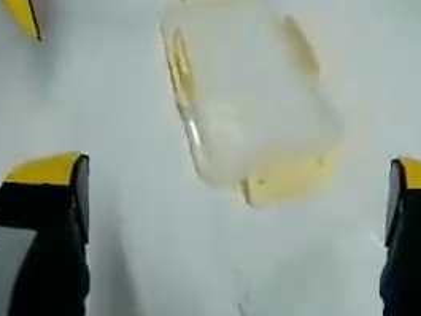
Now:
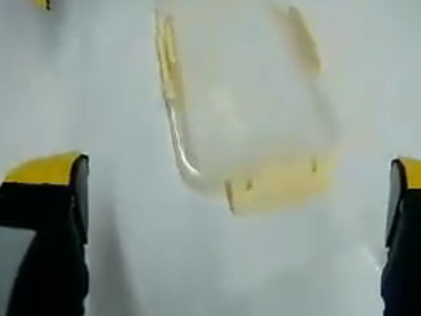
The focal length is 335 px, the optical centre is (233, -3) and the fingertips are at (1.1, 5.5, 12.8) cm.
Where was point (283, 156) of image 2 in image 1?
[290, 154]
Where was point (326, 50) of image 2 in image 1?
[324, 55]
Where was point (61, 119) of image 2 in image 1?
[68, 137]
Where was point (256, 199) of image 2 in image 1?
[268, 192]
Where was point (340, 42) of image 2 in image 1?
[336, 47]
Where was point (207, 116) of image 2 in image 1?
[217, 122]
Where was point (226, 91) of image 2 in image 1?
[233, 98]
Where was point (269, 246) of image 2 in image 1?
[283, 236]
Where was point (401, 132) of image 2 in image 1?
[398, 128]
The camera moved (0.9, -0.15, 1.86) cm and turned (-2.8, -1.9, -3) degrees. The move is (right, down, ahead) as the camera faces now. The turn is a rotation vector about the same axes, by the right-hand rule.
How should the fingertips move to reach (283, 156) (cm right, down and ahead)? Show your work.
Match in image 1: (290, 154)
Lens distortion: too large to triangulate
Depth by eye ≈ 19.2 cm
Right of the camera ≈ 3.1 cm
Down from the camera ≈ 10.0 cm
From the fingertips = (right, down, depth) - fingertips = (3.1, 10.0, 19.2) - (1.1, 5.5, 12.8) = (2.0, 4.5, 6.4) cm
Would the fingertips close on that exact spot? no
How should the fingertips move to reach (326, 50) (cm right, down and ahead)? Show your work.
Match in image 1: (324, 55)
Lens distortion: small
Corrected for the turn = (324, 55) rotated by (2.8, 1.9, 3) degrees = (333, 44)
Parallax in x = 333 - 326 = 7 px, too small to triangulate
Depth by eye ≈ 26.7 cm
Right of the camera ≈ 7.7 cm
Down from the camera ≈ 4.4 cm
From the fingertips = (right, down, depth) - fingertips = (7.7, 4.4, 26.7) - (1.1, 5.5, 12.8) = (6.6, -1.1, 13.9) cm
Would the fingertips close on that exact spot? no
